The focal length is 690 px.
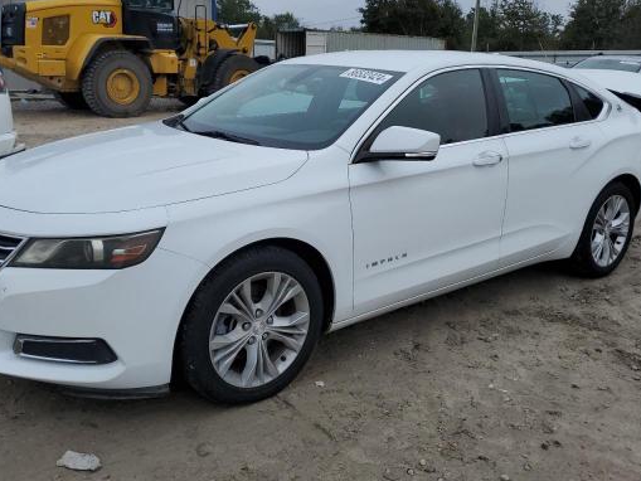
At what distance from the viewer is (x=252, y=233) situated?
2903mm

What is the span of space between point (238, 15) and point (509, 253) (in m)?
65.8

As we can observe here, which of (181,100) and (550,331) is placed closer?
(550,331)

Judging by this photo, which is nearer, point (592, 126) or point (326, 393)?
point (326, 393)

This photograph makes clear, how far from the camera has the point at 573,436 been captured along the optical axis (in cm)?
309

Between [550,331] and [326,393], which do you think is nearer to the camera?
[326,393]

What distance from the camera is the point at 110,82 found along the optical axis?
1335 cm

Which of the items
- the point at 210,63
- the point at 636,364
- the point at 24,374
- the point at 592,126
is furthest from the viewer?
the point at 210,63

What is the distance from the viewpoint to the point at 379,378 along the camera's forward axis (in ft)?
11.5

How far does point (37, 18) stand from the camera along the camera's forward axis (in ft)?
41.6

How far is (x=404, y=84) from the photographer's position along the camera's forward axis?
11.9ft

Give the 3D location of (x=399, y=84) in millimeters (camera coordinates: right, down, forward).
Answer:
(416, -818, 3625)

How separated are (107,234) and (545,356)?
8.06 ft

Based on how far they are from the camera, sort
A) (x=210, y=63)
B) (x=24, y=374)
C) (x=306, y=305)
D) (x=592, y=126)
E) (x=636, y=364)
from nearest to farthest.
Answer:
1. (x=24, y=374)
2. (x=306, y=305)
3. (x=636, y=364)
4. (x=592, y=126)
5. (x=210, y=63)

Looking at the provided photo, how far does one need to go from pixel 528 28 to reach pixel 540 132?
48810 mm

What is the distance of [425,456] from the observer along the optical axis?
2875 mm

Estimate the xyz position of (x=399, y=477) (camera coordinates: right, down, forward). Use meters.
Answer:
(0.31, 0.92, 2.74)

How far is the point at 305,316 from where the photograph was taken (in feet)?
10.5

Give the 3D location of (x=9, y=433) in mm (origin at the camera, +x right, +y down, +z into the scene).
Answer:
(-1303, 810, 2881)

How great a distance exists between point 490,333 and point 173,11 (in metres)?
12.0

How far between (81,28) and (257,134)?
10.9 meters

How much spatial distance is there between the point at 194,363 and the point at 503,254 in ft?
6.88

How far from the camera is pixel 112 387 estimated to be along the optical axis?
8.96 feet
